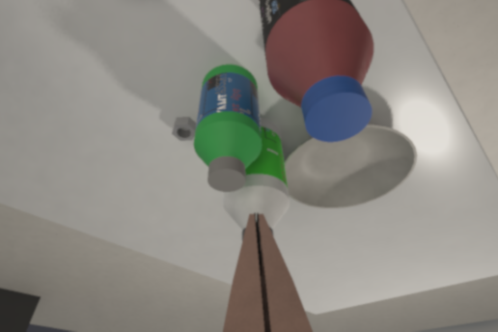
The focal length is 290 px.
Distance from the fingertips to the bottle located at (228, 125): 4.0 inches.
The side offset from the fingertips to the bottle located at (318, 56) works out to 1.1 inches to the right.
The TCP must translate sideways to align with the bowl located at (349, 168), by 5.7 inches to the right.
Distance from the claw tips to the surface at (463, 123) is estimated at 13.0 inches.
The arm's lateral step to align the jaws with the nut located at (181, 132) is 3.0 inches to the left.
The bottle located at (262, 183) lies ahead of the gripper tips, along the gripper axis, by 4.3 inches.
